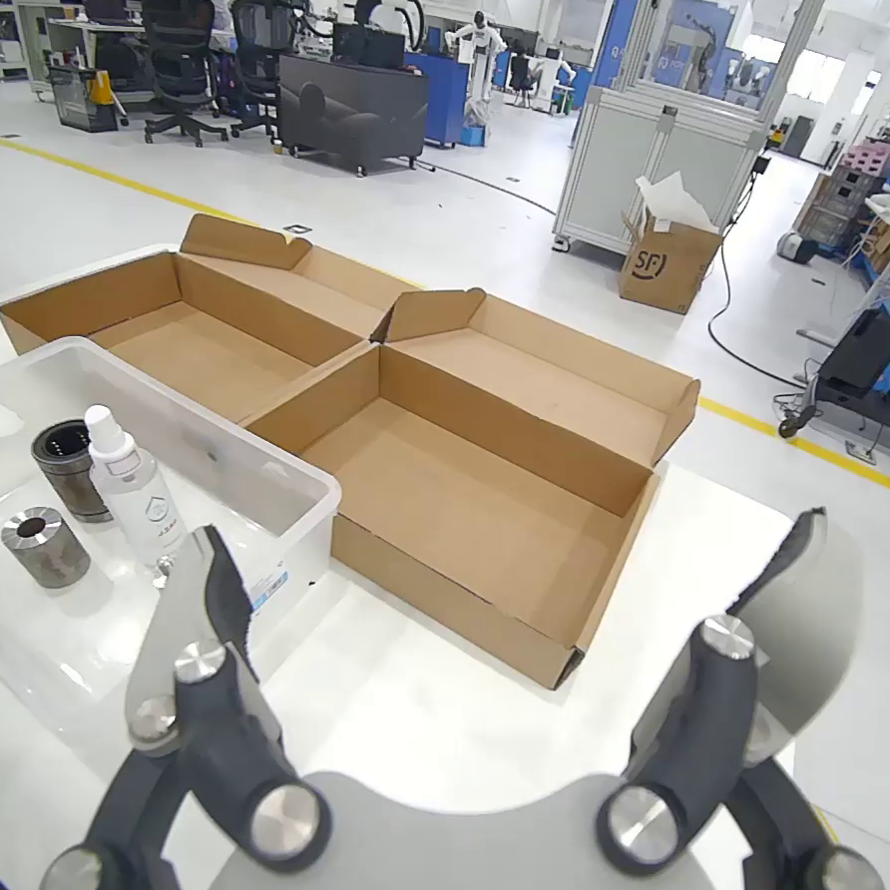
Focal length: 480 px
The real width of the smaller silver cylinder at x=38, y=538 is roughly 4.0 cm.
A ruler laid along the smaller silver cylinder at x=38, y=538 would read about 6.2 cm.
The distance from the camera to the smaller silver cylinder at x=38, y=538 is 31.4 cm.
